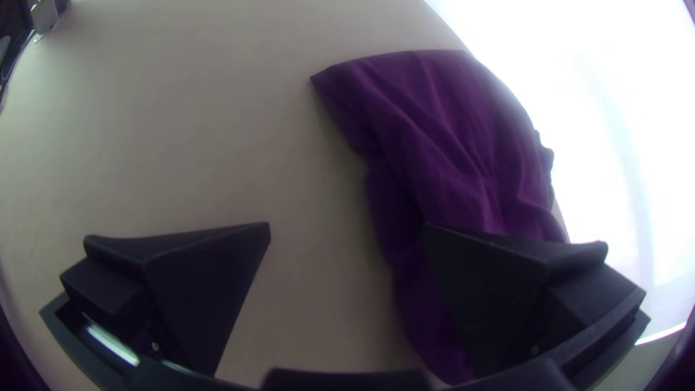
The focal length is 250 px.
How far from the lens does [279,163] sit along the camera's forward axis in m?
0.17

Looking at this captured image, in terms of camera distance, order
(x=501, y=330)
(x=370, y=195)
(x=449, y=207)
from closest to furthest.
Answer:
(x=501, y=330) → (x=449, y=207) → (x=370, y=195)

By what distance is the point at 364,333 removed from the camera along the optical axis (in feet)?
0.46

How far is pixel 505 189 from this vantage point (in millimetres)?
167

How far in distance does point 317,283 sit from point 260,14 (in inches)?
10.17

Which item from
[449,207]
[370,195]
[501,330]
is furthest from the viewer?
[370,195]

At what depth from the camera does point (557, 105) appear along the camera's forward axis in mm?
414

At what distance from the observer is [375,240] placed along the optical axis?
170 millimetres

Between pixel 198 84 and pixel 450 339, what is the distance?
0.25 metres

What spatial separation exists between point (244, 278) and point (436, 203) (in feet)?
0.34

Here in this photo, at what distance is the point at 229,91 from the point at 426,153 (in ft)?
0.49

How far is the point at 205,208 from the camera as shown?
13.7cm

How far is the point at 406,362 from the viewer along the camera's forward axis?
0.14 metres

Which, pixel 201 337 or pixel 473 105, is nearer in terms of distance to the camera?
pixel 201 337

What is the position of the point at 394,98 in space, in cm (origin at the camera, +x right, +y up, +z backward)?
(3.3, 4.9, -17.3)

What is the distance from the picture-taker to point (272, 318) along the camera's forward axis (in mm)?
126

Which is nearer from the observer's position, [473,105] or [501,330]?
[501,330]

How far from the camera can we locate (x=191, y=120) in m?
0.15

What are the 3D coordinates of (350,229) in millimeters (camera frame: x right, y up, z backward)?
(2, -44, -166)

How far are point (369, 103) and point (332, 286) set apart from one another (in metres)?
0.13

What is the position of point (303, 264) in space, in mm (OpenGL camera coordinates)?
(-28, -62, -146)

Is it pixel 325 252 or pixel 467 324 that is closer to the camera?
pixel 467 324

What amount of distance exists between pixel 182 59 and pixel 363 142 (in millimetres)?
175
